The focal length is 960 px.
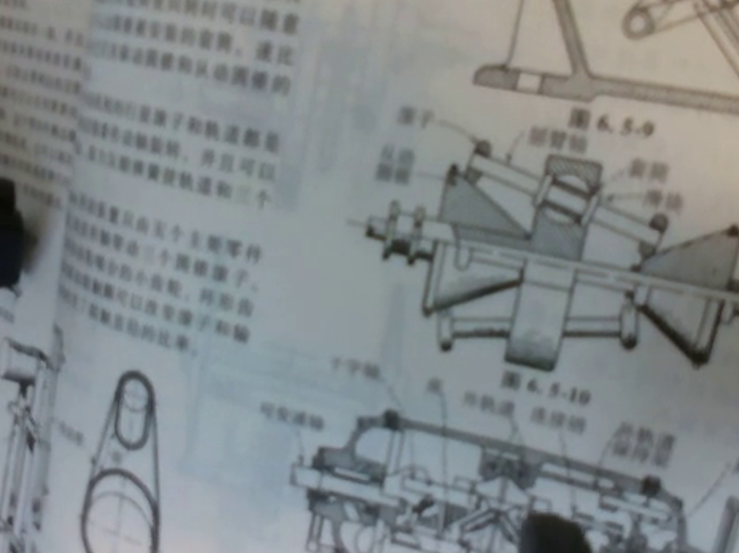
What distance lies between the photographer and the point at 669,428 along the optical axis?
0.341ft

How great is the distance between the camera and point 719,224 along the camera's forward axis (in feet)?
0.33

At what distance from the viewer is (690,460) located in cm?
10.3

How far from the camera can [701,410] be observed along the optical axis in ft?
0.34

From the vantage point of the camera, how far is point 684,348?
0.10 metres

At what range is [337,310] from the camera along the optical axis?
0.399 ft

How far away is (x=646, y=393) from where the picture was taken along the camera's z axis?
4.12 inches

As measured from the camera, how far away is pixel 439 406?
0.12m
